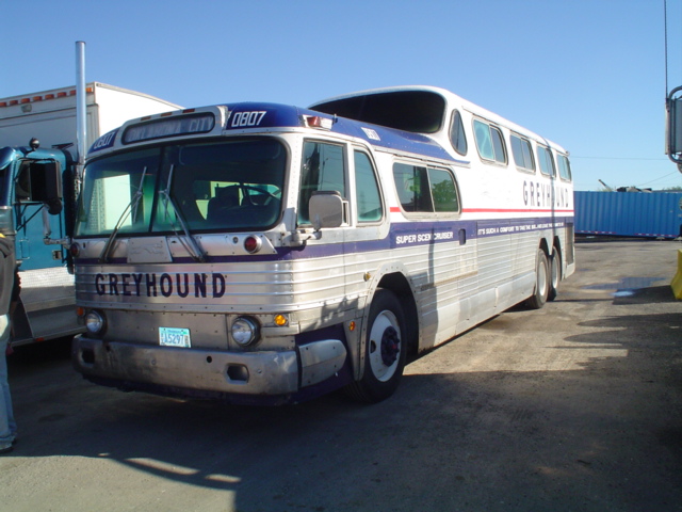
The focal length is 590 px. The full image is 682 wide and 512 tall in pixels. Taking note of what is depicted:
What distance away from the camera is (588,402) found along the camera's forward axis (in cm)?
579

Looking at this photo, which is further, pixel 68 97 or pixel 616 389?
pixel 68 97

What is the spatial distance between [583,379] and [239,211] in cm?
433

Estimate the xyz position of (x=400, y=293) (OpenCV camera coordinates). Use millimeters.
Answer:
(644, 412, 6477)

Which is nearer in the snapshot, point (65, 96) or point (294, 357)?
point (294, 357)

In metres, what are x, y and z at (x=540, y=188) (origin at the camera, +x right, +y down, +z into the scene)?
(3.97, -1.34, 11.81)

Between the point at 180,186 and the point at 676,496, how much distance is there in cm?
428

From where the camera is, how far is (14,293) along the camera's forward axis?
17.7 feet

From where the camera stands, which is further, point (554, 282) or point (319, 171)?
point (554, 282)

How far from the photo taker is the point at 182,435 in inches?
205

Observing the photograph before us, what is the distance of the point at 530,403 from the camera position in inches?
229

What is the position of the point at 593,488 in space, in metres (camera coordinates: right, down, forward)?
(1.71, 1.57, 4.03)

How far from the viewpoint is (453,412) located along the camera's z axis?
5602mm

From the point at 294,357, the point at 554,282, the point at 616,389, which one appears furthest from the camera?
the point at 554,282

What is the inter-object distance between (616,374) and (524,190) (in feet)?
15.2

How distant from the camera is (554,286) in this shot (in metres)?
12.5

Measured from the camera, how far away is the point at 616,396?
5.98 m

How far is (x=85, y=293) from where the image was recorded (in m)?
5.51

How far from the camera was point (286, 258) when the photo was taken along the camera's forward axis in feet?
14.9

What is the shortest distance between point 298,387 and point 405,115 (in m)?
4.63

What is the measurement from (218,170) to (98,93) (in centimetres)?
450

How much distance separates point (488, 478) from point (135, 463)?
2679 mm

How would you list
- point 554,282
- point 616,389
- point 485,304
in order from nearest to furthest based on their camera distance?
point 616,389
point 485,304
point 554,282
